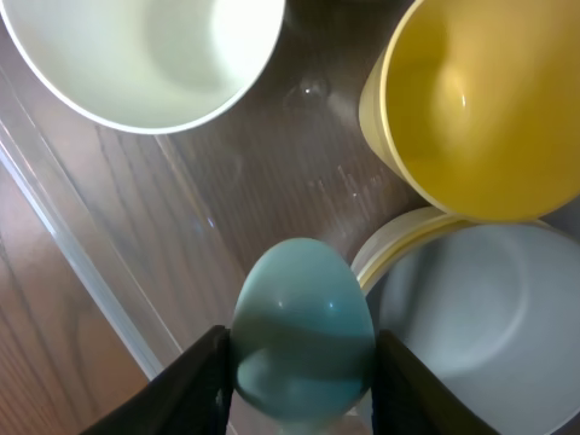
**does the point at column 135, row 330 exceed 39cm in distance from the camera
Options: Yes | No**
No

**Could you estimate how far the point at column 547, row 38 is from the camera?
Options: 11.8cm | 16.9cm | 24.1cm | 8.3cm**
11.8cm

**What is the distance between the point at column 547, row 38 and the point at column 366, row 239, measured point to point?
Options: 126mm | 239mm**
126mm

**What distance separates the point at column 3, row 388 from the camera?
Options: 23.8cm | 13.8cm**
23.8cm

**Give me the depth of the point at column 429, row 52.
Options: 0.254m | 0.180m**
0.180m

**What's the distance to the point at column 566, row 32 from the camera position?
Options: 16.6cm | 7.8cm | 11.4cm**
11.4cm

